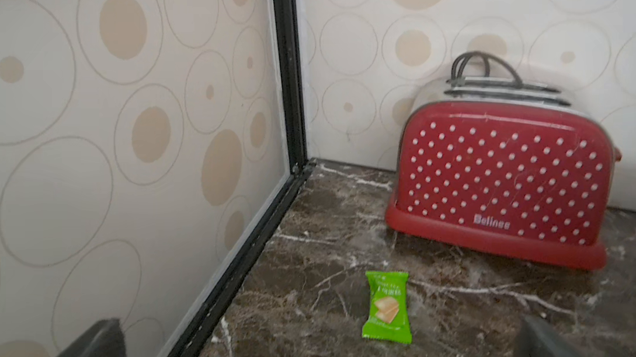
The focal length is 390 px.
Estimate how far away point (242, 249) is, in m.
0.63
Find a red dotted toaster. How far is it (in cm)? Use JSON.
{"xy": [504, 158], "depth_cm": 48.1}
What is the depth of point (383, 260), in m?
0.54
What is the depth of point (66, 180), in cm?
34.0
